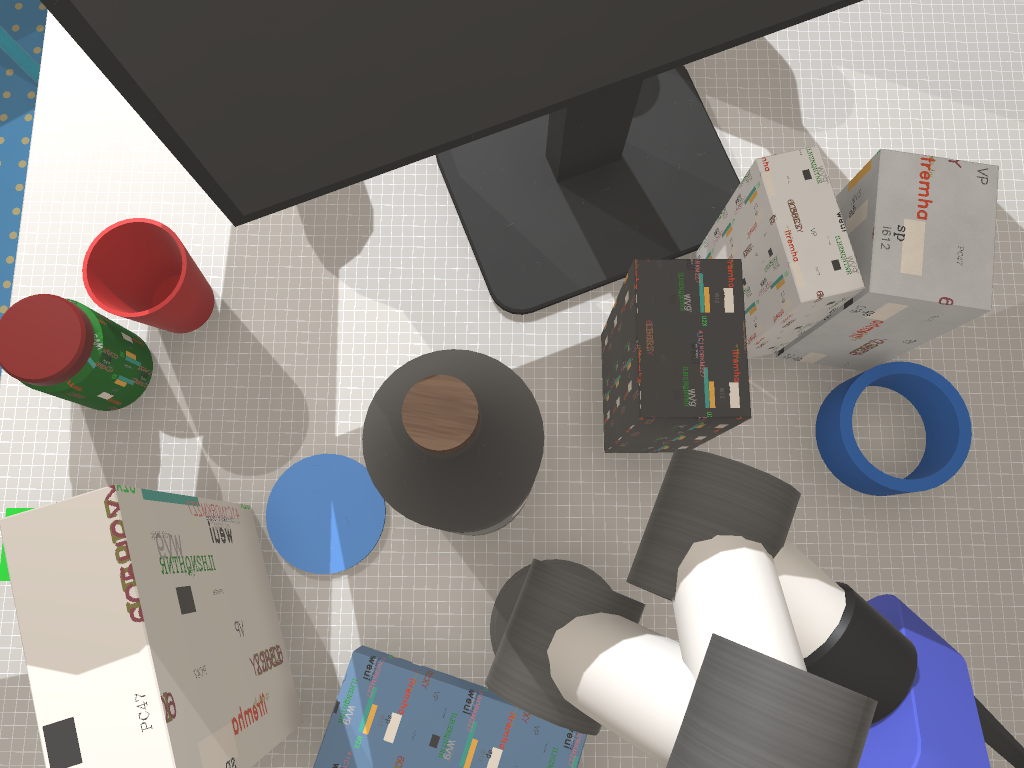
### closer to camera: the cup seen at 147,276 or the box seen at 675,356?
Of the cup seen at 147,276 and the box seen at 675,356, the one in front from the camera's view is the box.

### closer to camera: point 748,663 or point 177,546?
Of point 748,663 and point 177,546, the one in front from the camera's view is point 748,663.

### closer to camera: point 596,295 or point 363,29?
Of point 596,295 and point 363,29, the one in front from the camera's view is point 363,29.

